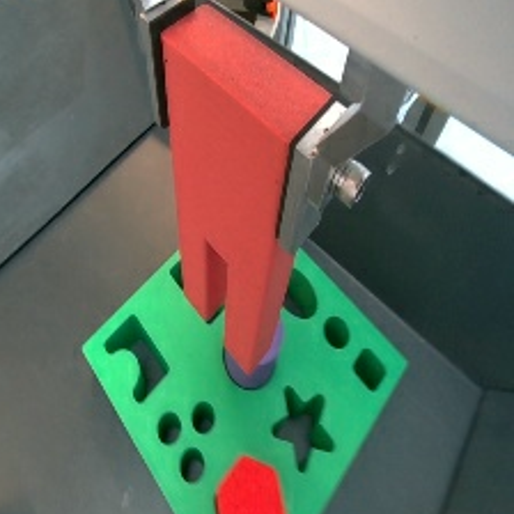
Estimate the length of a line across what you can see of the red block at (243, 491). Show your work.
True size ≈ 4.3 cm
Opposite edges: (219, 491), (278, 491)
Size in the image = 278 − 219 = 59 px
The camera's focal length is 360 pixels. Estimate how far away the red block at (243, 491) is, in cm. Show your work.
Depth = focal length × true size / size in the image = 360 × 4.3 / 59 = 26.2 cm
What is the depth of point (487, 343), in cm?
36.4
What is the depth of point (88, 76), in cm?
50.5
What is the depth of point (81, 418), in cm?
37.4
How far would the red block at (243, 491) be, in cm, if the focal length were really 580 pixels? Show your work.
Depth = focal length × true size / size in the image = 580 × 4.3 / 59 = 42.3 cm
